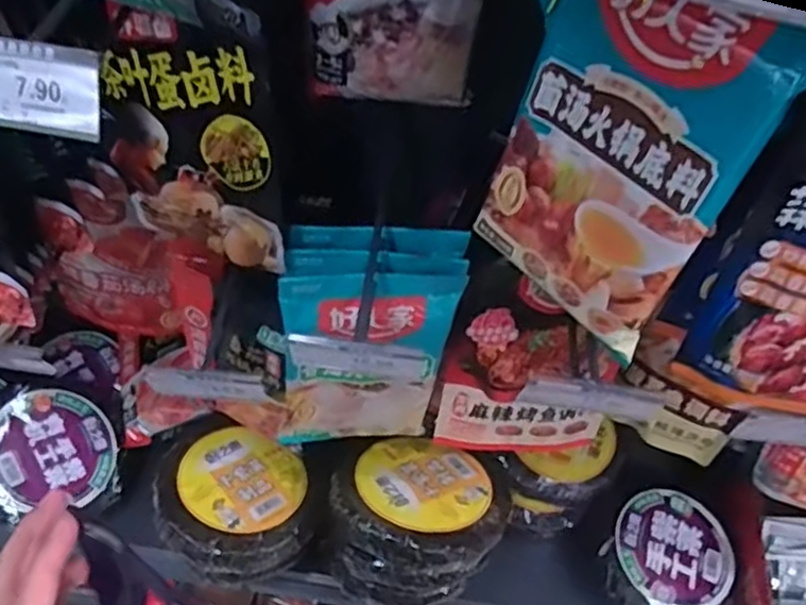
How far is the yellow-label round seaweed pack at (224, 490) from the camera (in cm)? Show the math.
Endpoints: (152, 508), (316, 508)
Actual size ≈ 20.4 cm
Apparent size = 316 − 152 = 164 px
Focal length ≈ 730 px
Depth = focal length × actual size / apparent size = 730 × 20.4 / 164 = 90.8 cm
